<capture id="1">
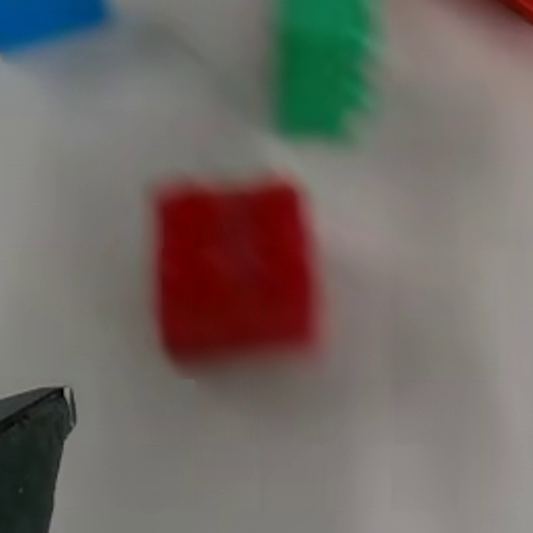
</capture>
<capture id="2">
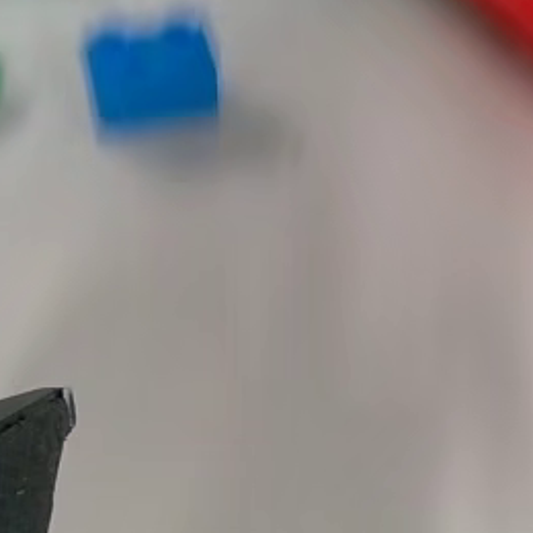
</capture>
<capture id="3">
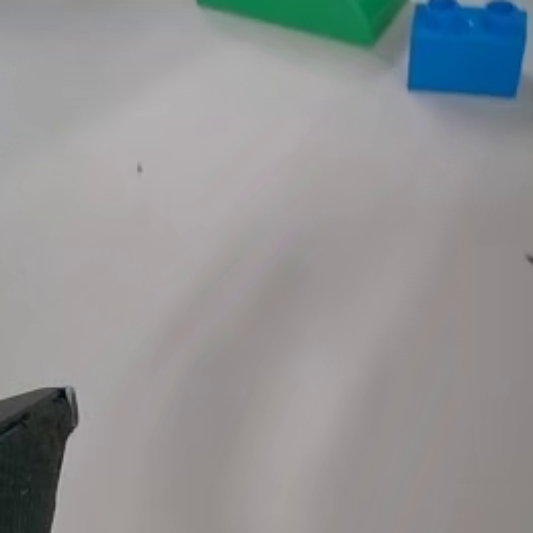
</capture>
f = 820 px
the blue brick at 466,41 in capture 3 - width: 3.1 cm
